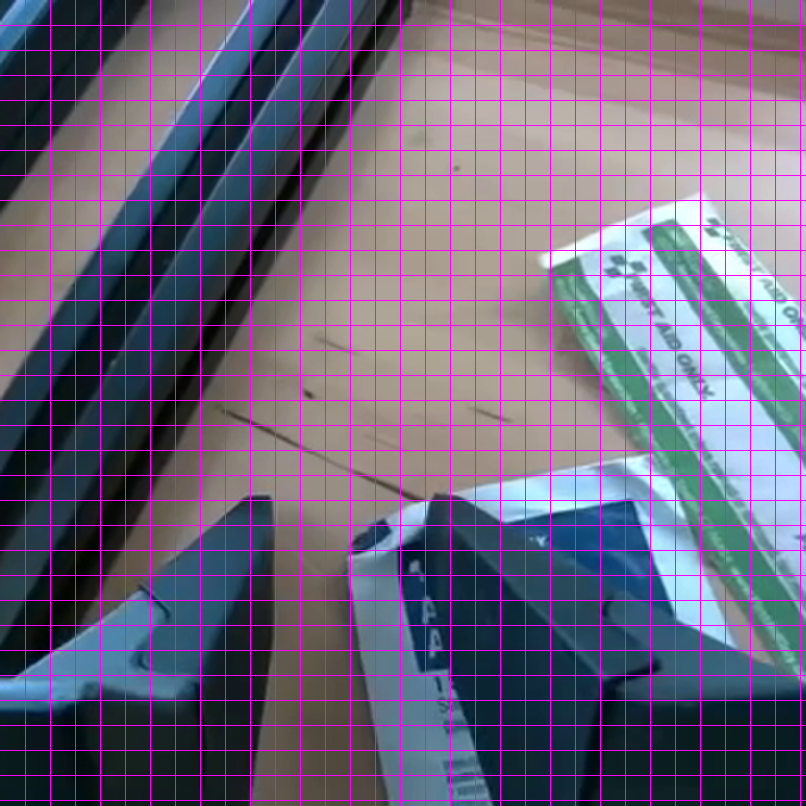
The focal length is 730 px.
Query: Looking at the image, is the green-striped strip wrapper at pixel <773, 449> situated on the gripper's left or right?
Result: right
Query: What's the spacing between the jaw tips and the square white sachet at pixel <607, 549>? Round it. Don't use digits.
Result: three centimetres
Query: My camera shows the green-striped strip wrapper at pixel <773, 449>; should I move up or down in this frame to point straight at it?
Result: up
